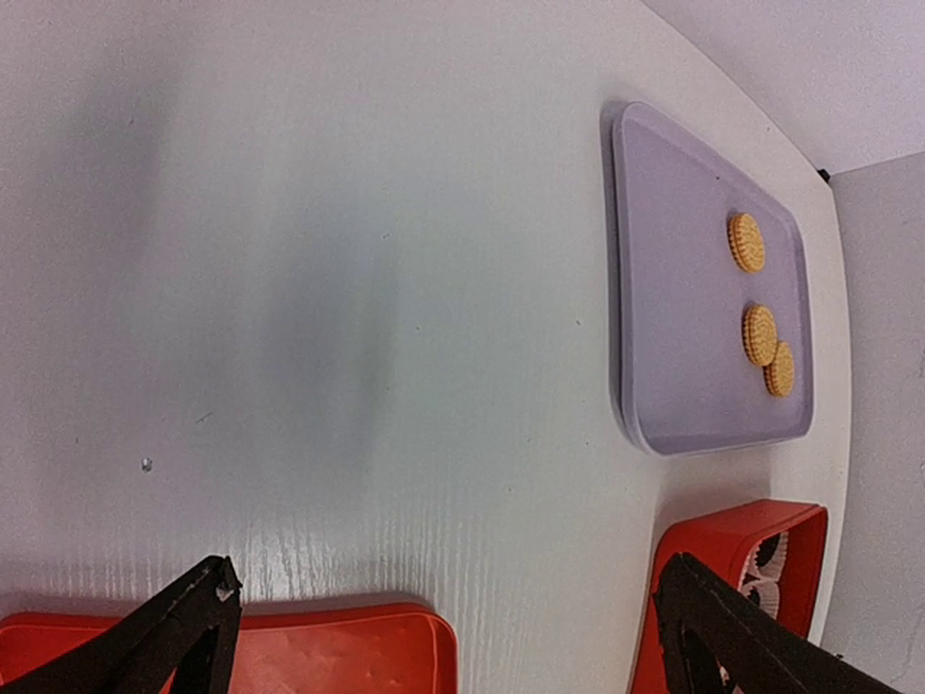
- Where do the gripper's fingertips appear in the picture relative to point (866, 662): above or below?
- In the picture, the gripper's fingertips are above point (866, 662).
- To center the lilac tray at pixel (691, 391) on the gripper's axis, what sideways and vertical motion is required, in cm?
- The alignment correction needed for the lilac tray at pixel (691, 391) in the gripper's frame is 15.5 cm to the right and 6.5 cm down.
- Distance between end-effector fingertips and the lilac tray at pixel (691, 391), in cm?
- Around 25.0 cm to the lilac tray at pixel (691, 391).
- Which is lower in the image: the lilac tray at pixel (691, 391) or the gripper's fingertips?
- In the image, the gripper's fingertips appear lower than the lilac tray at pixel (691, 391).
